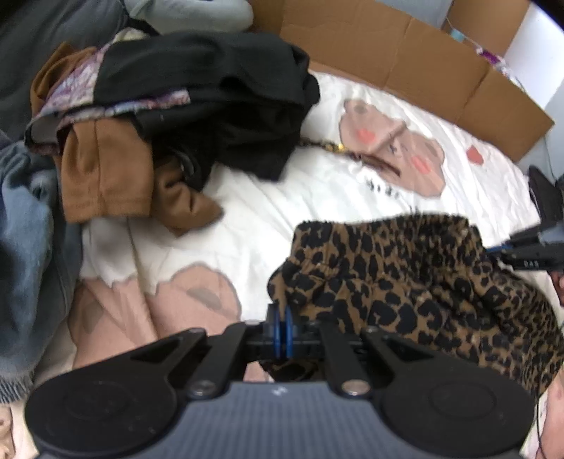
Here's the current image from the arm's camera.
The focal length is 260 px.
camera depth of the spot at pixel (107, 257):
19.4 centimetres
distant one of the spot at pixel (93, 82), the spot at pixel (448, 203):
The spot at pixel (448, 203)
closer to camera (the spot at pixel (374, 123) vs the spot at pixel (308, 170)):
The spot at pixel (308, 170)
spatial distance the spot at pixel (135, 56) to the spot at pixel (107, 257):
19.0 centimetres
the spot at pixel (490, 207) distance from lens:
35.2 centimetres
the spot at pixel (135, 56) depth from viewpoint:
17.0 centimetres
line length the spot at pixel (490, 207) to the spot at pixel (93, 82):
57.3 centimetres
